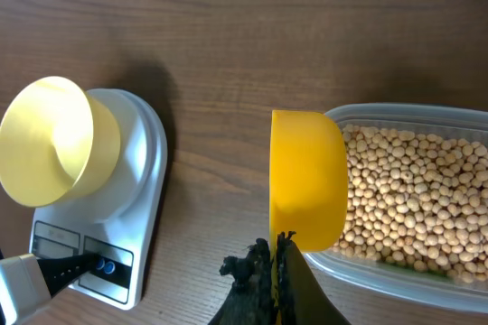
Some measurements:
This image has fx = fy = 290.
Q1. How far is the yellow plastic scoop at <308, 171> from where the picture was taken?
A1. approximately 12cm

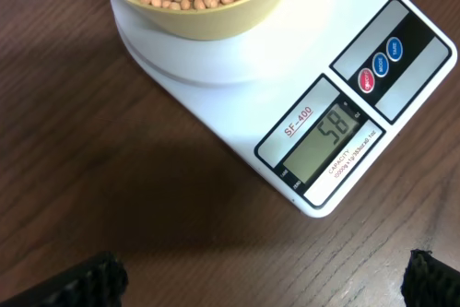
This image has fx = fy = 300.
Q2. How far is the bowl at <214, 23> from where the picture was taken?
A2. approximately 14cm

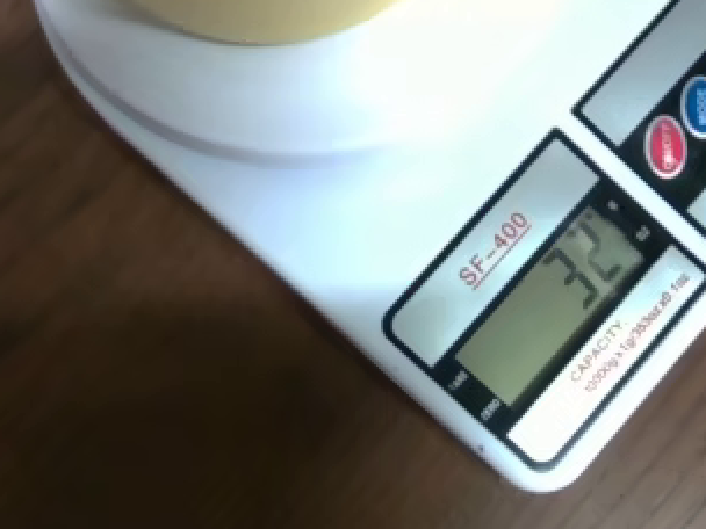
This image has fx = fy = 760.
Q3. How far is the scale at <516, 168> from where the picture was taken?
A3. approximately 19cm

